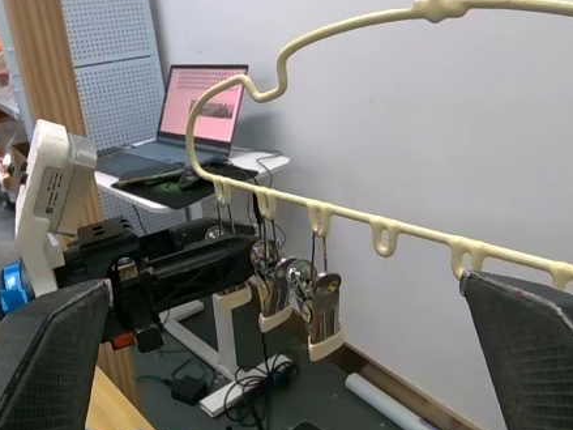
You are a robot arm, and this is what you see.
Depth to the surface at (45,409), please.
2.7 inches.
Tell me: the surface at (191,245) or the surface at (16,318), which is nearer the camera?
The surface at (16,318).
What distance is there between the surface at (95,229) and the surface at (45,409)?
7.1 inches.
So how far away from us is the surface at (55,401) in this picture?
2.8 inches.
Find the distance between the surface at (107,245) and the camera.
8.8 inches.
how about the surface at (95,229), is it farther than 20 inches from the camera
No.
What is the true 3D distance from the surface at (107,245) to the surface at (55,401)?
6.3 inches.
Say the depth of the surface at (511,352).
3.6 inches.
